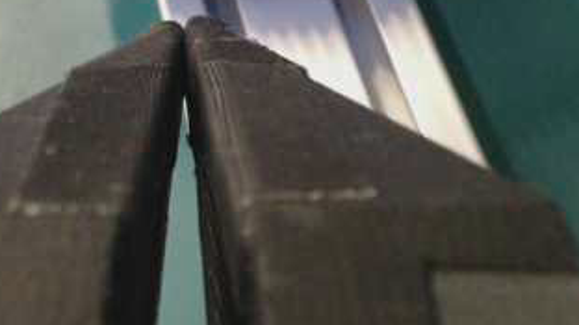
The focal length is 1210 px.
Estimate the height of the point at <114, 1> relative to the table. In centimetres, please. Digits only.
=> 0.0
